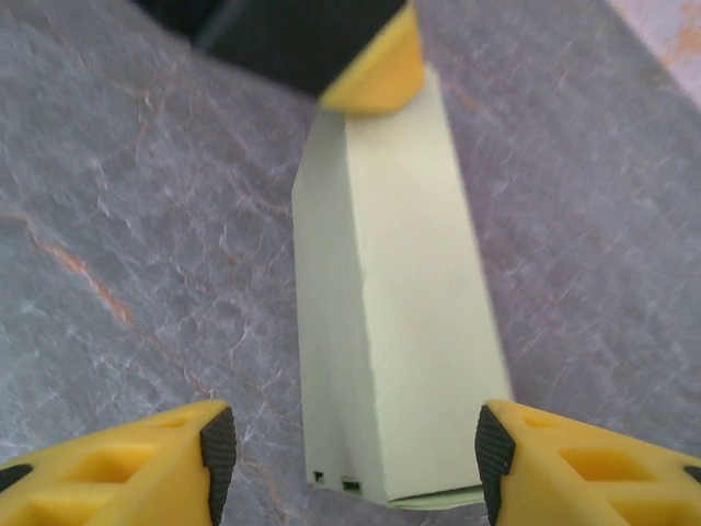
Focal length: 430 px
Input: Which has the larger depth value, the point at 173,458 or the paper box seen at 404,329?
[A] the paper box seen at 404,329
[B] the point at 173,458
Output: A
Input: The point at 372,35 and the point at 289,353: which of them is farther from the lens?
[A] the point at 289,353
[B] the point at 372,35
Output: A
Input: Tell me how far into the scene the point at 170,148 sits, measured from the camera.
[A] 23.7 centimetres
[B] 47.3 centimetres
Output: A
Input: Give me the range from the camera to the point at 221,33.
[A] 5.3 centimetres
[B] 10.9 centimetres
Output: B
Input: The point at 404,413 and the point at 4,364: which of them is farther from the lens?
[A] the point at 4,364
[B] the point at 404,413
Output: A
